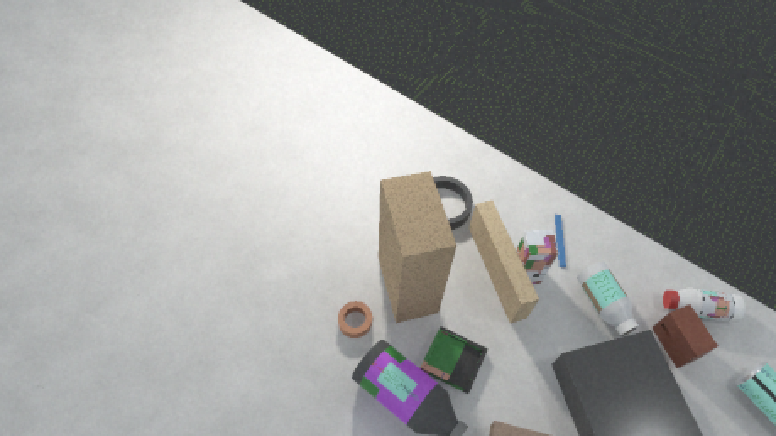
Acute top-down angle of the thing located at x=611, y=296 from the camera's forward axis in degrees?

~25°

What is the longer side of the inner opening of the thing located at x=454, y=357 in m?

~0.065 metres

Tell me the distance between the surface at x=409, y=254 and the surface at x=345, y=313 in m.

~0.217 metres

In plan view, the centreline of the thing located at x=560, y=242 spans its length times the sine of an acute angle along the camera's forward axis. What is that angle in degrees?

~86°

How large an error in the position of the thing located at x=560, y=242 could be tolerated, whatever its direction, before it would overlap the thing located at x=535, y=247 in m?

~0.037 metres

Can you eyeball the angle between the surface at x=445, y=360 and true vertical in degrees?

~89°

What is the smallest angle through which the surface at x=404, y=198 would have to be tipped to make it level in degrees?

~0°

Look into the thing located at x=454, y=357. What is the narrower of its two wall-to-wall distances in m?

~0.057 metres

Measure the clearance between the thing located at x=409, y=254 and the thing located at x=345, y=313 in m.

~0.032 metres

